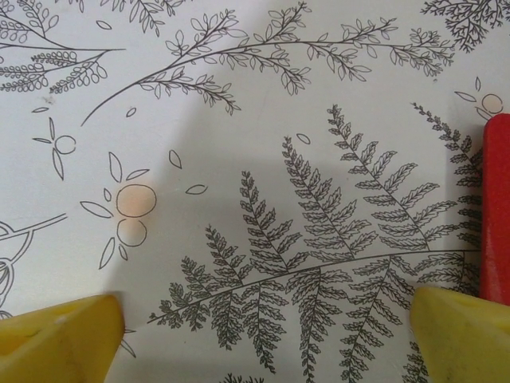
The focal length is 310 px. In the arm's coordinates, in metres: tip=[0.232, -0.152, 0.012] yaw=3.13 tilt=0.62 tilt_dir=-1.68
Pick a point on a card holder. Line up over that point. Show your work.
Card holder: at (496, 207)
Spot straight below the gripper: (263, 304)
Gap right in the picture: about 0.069 m
Gap up in the picture: about 0.028 m
Picture right, in the arm's axes = (cos(yaw), sin(yaw)) = (cos(3.13), sin(3.13)) = (-1.000, 0.012)
Picture up, in the arm's axes = (-sin(yaw), cos(yaw)) = (-0.012, -1.000)
Move = gap right * picture right + gap up * picture up = 0.069 * (-1.000, 0.012) + 0.028 * (-0.012, -1.000) = (-0.069, -0.027) m
New position = tip + move = (0.232, -0.152) + (-0.069, -0.027) = (0.163, -0.179) m
Length of the move = sqrt((-0.069)^2 + (-0.027)^2) = 0.074 m
Lined up to begin with (within 0.02 m)? 0.074 >= 0.02, so no
